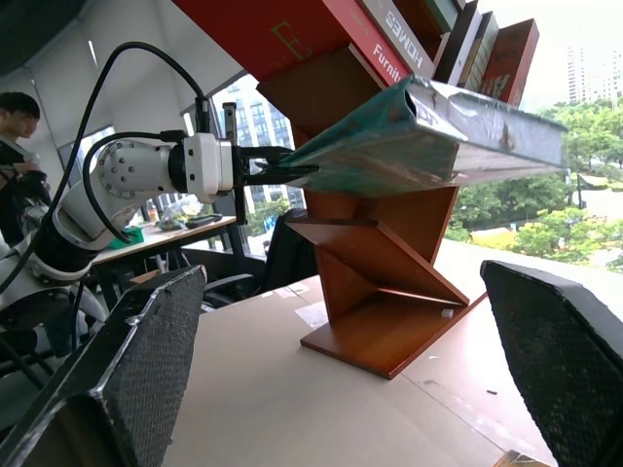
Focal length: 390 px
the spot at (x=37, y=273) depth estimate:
0.40 m
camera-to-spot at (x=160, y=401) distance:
0.07 m
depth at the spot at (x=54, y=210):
0.38 m
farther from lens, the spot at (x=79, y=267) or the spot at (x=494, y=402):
the spot at (x=79, y=267)
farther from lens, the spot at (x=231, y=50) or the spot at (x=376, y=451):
the spot at (x=231, y=50)
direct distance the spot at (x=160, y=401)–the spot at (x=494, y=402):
0.38 m
